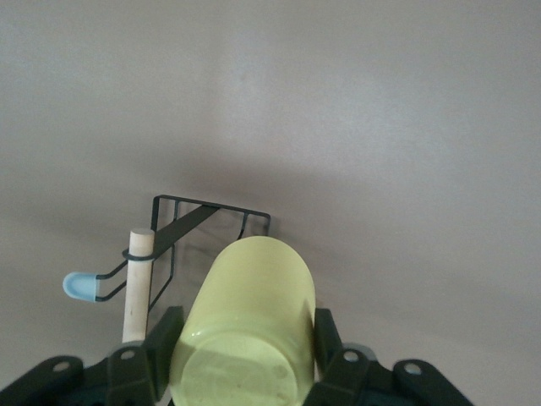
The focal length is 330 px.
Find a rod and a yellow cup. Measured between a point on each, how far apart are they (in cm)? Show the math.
Rod: at (136, 279), depth ≈ 21.8 cm
Yellow cup: at (245, 296), depth ≈ 13.3 cm
Difference across the image ≈ 8.1 cm
Depth difference = 21.8 - 13.3 = 8.5 cm
Straight-line distance = sqrt(difference across the image^2 + depth difference^2) = sqrt(8.1^2 + 8.5^2) = 11.7 cm
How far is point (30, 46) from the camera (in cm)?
35.7
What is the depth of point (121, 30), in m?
0.345
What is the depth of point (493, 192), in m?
0.336
